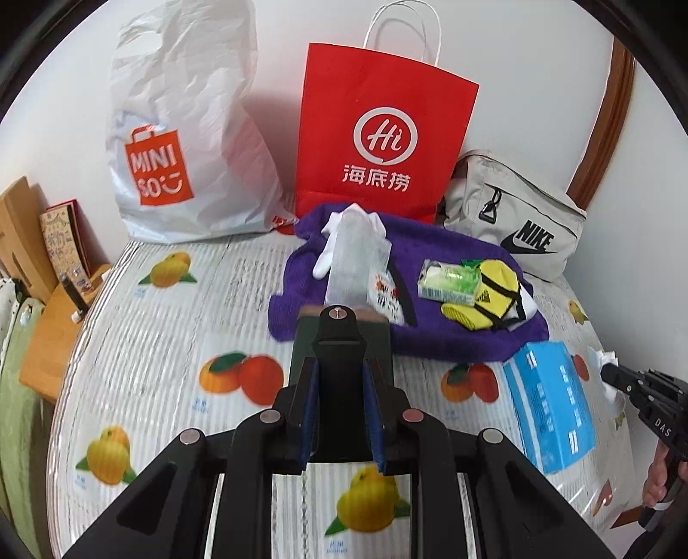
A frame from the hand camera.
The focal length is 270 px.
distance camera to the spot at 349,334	0.135 meters.
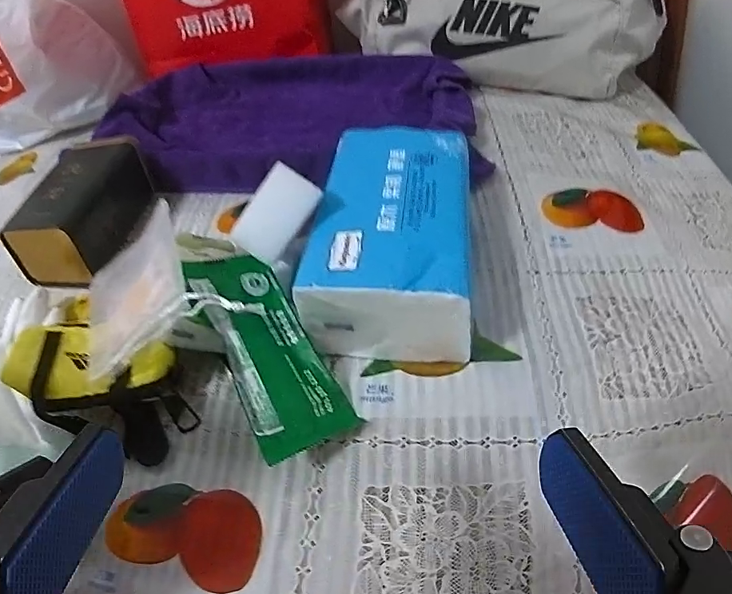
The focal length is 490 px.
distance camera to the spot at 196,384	0.266 meters.
